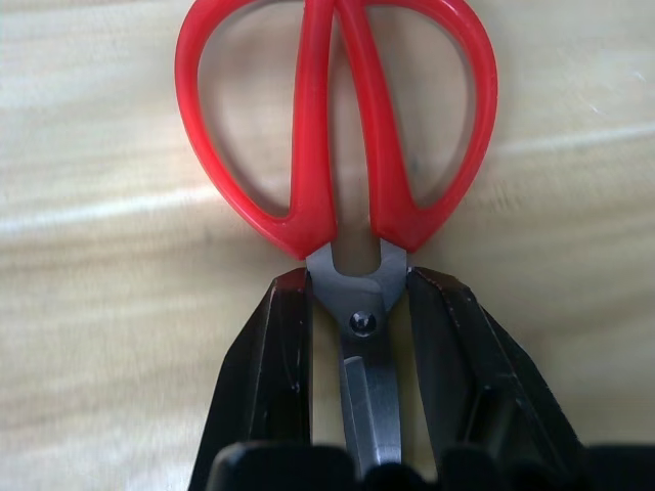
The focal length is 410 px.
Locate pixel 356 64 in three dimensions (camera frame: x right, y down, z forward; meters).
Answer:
(0.009, -0.053, 0.115)

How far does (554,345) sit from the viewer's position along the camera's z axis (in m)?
0.108

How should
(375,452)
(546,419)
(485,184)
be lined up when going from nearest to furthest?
(546,419)
(375,452)
(485,184)

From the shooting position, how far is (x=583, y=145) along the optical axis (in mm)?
121

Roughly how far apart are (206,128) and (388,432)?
0.096 metres

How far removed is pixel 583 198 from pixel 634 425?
2.48 inches

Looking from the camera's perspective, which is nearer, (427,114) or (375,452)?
(375,452)

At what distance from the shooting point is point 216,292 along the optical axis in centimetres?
10.8

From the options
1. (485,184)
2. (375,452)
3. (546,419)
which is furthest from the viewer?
(485,184)

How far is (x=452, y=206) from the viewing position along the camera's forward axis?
109 millimetres

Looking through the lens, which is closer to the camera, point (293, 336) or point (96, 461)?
point (293, 336)

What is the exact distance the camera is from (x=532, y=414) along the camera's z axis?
0.063m

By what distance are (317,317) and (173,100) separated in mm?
76

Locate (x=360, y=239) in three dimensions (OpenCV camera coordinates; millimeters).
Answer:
(10, -2, 109)

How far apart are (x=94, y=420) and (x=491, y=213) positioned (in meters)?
0.119

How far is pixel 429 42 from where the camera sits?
0.122 metres

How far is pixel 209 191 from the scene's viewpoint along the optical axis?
0.371 ft

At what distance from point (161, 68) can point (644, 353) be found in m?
0.161

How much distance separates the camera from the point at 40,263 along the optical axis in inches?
4.28

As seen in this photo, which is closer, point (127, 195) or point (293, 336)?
point (293, 336)

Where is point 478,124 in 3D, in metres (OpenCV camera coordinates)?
(0.044, -0.035, 0.113)

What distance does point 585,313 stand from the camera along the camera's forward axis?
110 millimetres

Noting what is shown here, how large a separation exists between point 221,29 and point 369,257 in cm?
8.2
